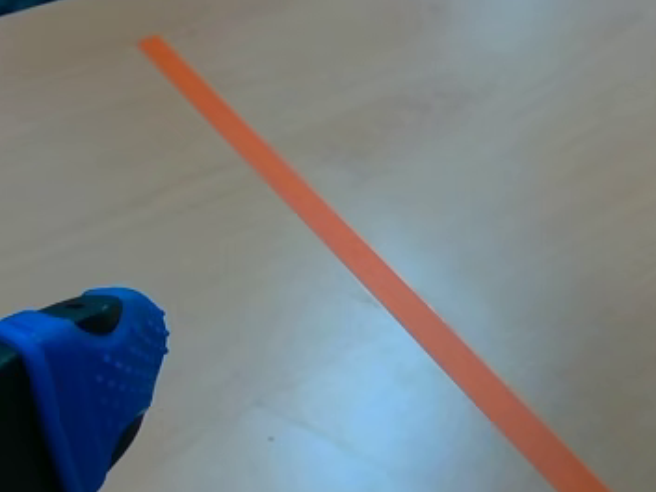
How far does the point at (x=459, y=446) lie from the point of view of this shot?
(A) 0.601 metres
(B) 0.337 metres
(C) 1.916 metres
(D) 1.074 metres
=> (B) 0.337 metres
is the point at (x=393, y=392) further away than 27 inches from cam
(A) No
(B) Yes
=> (A) No
